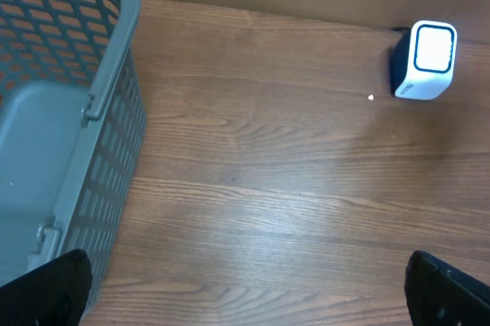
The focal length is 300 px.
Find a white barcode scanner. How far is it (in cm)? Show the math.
Position in the image: (424, 54)
Endpoints: (418, 98), (427, 20)
Size in pixels = sqrt((427 - 418)**2 + (98 - 20)**2) = 79 px
Real size ~ 14.1 cm
Depth = focal length * real size / size in pixels = 300 * 14.1 / 79 = 53.5 cm
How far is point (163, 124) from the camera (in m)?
0.542
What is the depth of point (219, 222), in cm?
50.1
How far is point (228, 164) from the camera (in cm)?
53.1
